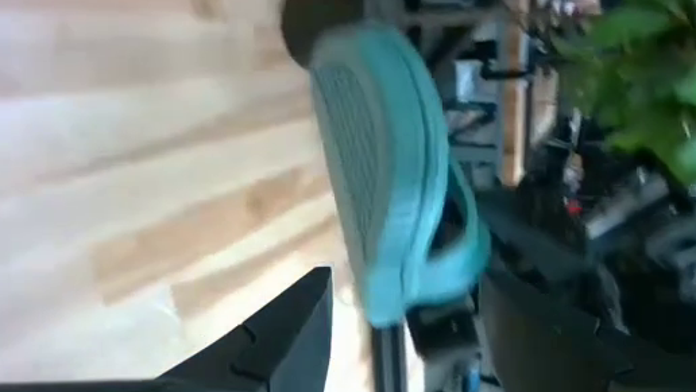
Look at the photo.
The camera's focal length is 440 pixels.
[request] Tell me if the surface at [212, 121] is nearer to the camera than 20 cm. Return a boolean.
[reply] False
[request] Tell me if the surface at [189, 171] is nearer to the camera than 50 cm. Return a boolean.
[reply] True
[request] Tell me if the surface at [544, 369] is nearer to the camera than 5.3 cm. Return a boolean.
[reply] False
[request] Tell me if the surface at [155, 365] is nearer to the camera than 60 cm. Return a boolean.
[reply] True
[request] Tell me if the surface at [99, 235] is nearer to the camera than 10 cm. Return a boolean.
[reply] False
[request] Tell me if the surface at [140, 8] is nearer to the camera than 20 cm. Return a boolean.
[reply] False
